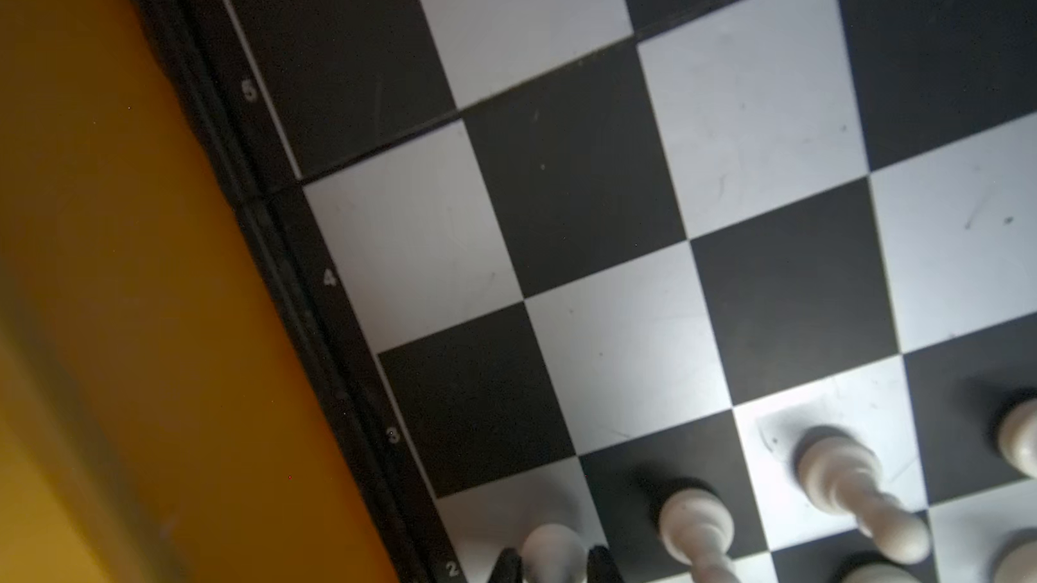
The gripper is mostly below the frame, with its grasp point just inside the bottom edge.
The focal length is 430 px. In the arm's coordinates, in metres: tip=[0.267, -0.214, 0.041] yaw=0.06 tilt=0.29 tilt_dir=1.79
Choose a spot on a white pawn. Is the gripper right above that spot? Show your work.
White pawn: pixel (555, 549)
Going straight down, the gripper lands at: (553, 576)
Offset right in the image ≈ 0.000 m
Offset up in the image ≈ 0.003 m
Image right, in the arm's axes = (cos(yaw), sin(yaw)) = (cos(0.06), sin(0.06)) = (0.998, 0.060)
Image up, in the arm's axes = (-sin(yaw), cos(yaw)) = (-0.060, 0.998)
Move = offset right × image right + offset up × image up = 0.000 × (0.998, 0.060) + 0.003 × (-0.060, 0.998) = (0.000, 0.003) m
Target = tip + move = (0.267, -0.214) + (0.000, 0.003) = (0.267, -0.211) m
Length of the move = √(0.000² + 0.003²) = 0.003 m
Lined up (within 0.02 m)? 0.003 < 0.02, so yes
